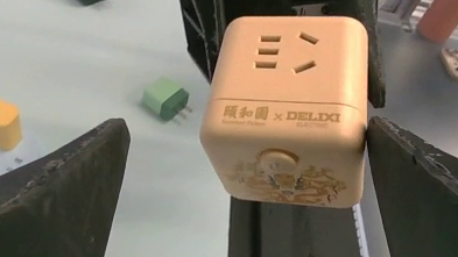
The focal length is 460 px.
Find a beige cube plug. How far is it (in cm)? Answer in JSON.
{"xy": [289, 113], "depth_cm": 14.9}
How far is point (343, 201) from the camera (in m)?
0.172
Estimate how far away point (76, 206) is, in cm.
10.8
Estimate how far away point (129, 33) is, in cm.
66.5
